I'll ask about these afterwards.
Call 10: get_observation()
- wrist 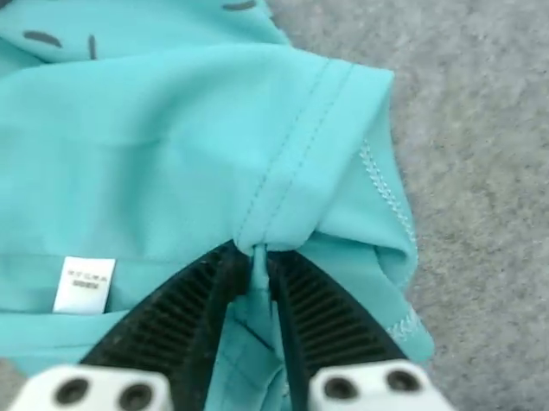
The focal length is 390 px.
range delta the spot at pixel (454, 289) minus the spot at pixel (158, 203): 3 cm.
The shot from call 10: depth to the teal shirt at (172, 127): 13 cm.
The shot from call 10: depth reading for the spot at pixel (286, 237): 13 cm.
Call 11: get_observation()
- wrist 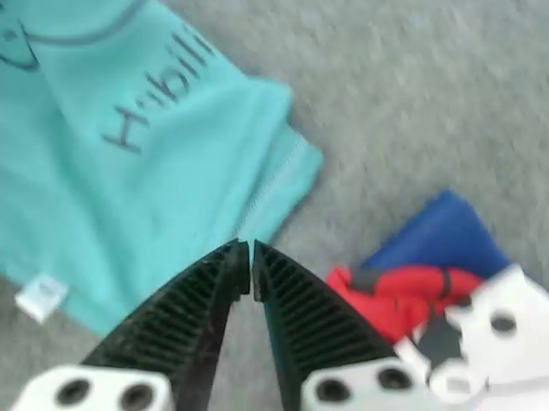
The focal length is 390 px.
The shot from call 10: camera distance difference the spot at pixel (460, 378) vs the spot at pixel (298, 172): 5 cm.
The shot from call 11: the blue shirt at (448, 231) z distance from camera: 21 cm.
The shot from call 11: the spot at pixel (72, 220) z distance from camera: 20 cm.
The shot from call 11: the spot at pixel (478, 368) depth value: 17 cm.
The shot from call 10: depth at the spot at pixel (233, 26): 12 cm.
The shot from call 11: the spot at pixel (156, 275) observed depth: 21 cm.
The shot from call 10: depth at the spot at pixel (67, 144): 13 cm.
